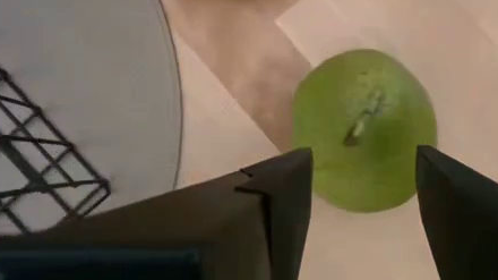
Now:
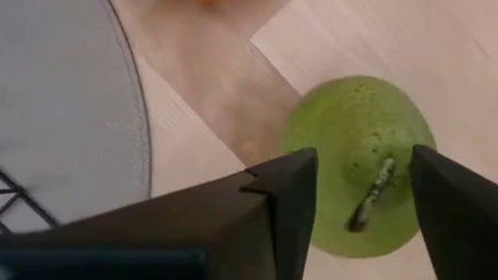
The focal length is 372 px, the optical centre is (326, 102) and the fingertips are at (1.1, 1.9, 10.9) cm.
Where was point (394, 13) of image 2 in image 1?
[407, 2]
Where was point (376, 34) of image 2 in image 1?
[390, 22]
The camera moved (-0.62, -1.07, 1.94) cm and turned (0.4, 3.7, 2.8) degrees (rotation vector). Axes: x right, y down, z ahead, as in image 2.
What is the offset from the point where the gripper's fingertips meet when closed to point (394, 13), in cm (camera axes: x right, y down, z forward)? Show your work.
In image 1: (407, 2)
Lens distortion: small
Corrected for the turn = (407, 2) rotated by (-0.4, -3.7, -2.8) degrees = (377, 3)
Shift in x = 377 − 394 = -17 px
Pixels from centre = 377 − 326 = 51 px
Depth = (focal length × move right − pixels from centre × move ahead) ÷ shift = (372 × (-0.62) − 51 × 1.94) ÷ (-17) = (-230.64 − 98.94) ÷ (-17) = -329.58 ÷ (-17) = 19.4 cm
Right of the camera = (x − centre x) × depth ÷ focal length = (394 − 326) × 19.4 ÷ 372 = 3.5 cm
Down from the camera = (y − centre y) × depth ÷ focal length = (13 − 102) × 19.4 ÷ 372 = -4.6 cm
Offset = (right, down, depth) − fingertips = (3.5, -4.6, 19.4) − (1.1, 1.9, 10.9) = (2.4, -6.5, 8.5) cm
Between the fingers? no
